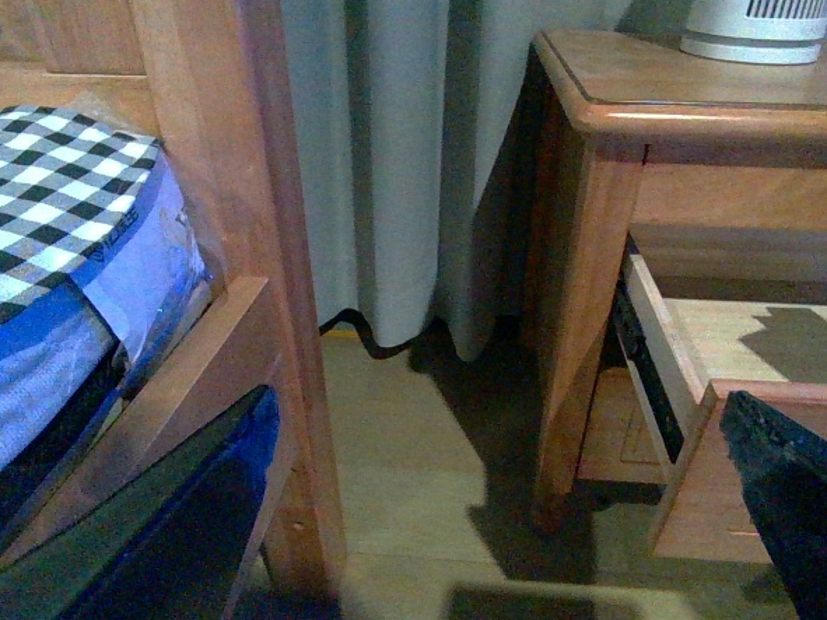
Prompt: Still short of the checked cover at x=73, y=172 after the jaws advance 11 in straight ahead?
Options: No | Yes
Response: No

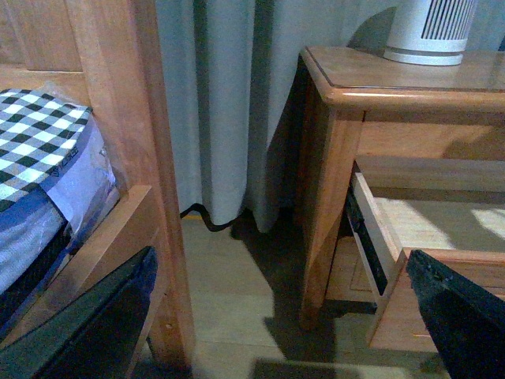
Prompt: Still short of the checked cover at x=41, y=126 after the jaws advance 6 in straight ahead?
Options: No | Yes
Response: Yes

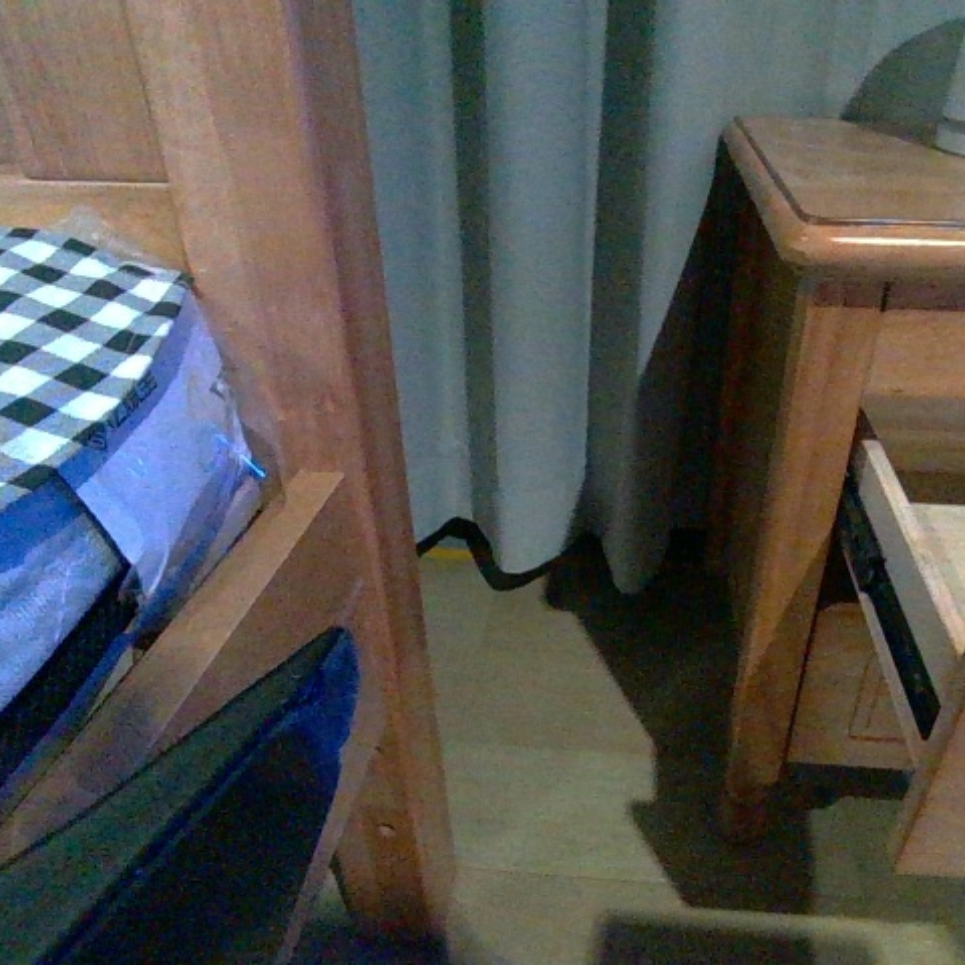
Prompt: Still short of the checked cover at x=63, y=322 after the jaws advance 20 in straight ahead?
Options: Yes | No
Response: No

